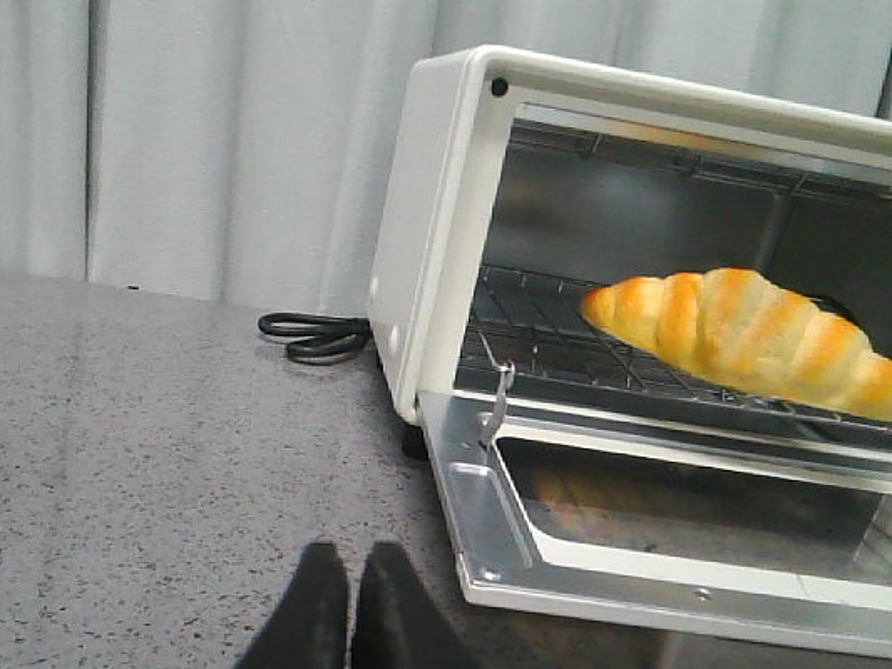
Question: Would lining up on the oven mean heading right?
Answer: Yes.

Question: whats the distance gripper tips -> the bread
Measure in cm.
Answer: 31.5

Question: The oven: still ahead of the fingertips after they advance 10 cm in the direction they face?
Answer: Yes.

